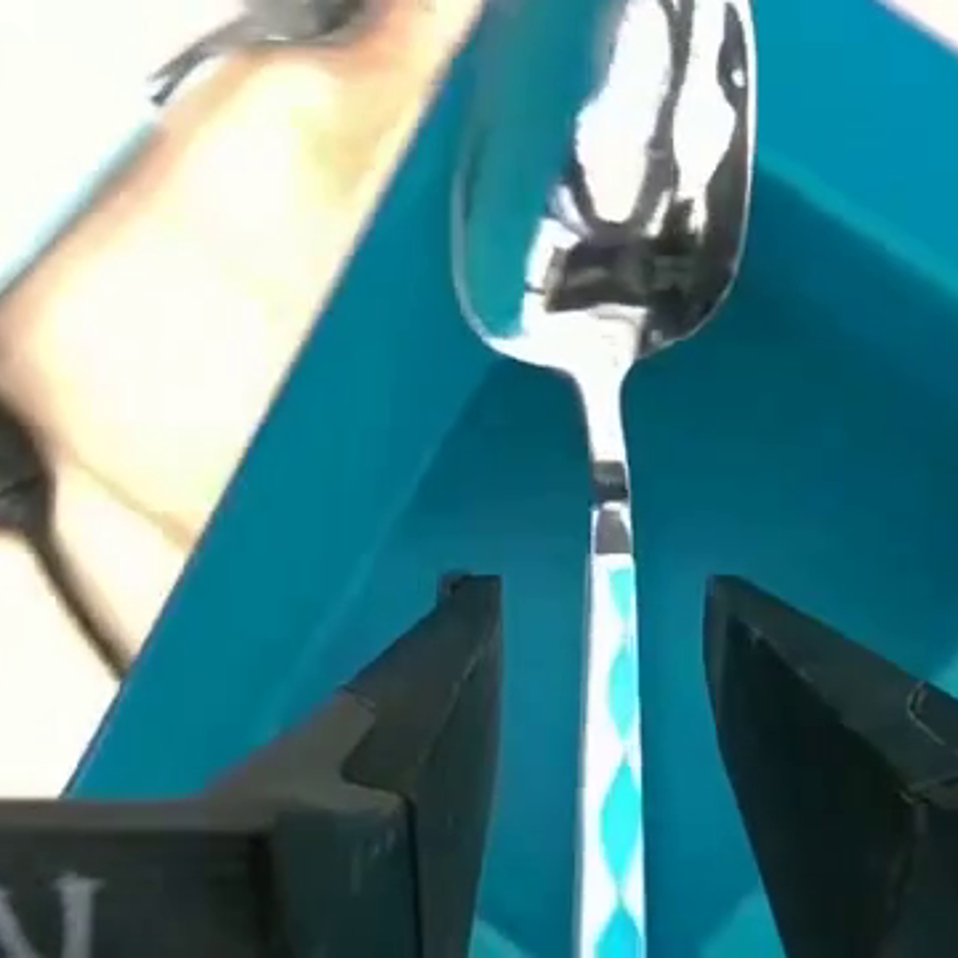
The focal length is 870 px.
> Left or right: which way must the jaws travel to line up with the blue tray @ column 946, row 506?
right
> Suppose you drive the end effector forward by 0.03 m. Would you still come up short of the blue tray @ column 946, row 506? Answer yes or no.
yes
